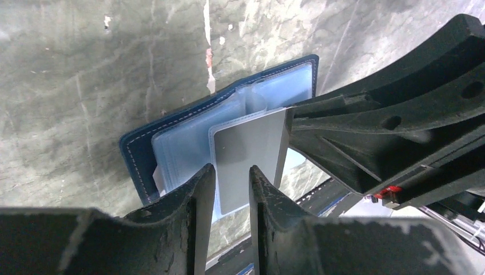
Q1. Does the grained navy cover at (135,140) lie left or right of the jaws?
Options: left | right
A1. left

